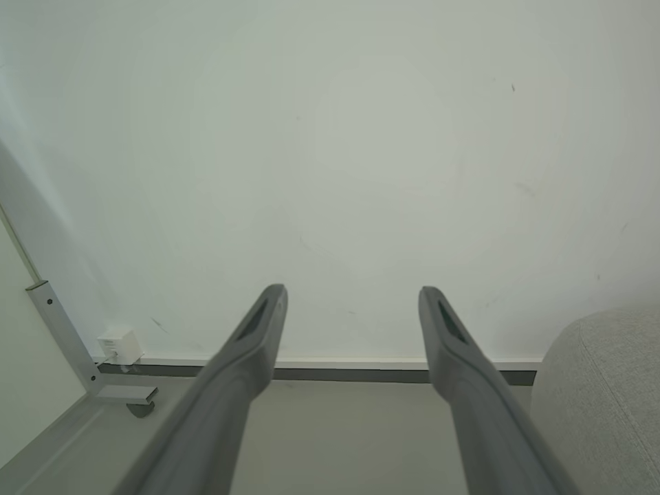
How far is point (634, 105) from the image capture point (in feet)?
1.503

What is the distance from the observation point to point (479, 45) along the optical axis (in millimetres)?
496

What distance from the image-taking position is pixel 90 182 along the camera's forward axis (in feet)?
2.618

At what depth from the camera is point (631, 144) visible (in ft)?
1.561

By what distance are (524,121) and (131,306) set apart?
3.213 ft

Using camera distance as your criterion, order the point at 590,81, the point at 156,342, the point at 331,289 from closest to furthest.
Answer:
the point at 590,81, the point at 331,289, the point at 156,342

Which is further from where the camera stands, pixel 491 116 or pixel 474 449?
pixel 491 116

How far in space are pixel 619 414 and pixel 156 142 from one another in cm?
82.8

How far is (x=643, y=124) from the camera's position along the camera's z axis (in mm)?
462

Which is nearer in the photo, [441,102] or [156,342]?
[441,102]

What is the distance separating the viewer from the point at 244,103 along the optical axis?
2.069 ft

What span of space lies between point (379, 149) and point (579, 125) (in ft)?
1.018

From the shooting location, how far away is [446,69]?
519 millimetres

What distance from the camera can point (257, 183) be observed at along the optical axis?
2.230 ft

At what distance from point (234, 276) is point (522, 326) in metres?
0.626

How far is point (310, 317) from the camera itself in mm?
766

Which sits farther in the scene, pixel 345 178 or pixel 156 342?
pixel 156 342

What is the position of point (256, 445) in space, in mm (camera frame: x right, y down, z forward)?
(-156, 416, 684)

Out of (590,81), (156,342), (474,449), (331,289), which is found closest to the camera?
(474,449)

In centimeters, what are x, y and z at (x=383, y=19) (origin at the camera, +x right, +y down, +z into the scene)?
(8.0, -34.2, 52.2)

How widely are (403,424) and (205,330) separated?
0.537m

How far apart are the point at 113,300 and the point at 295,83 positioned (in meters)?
0.742

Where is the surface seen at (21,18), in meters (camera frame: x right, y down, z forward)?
(-0.603, -0.447, 0.698)
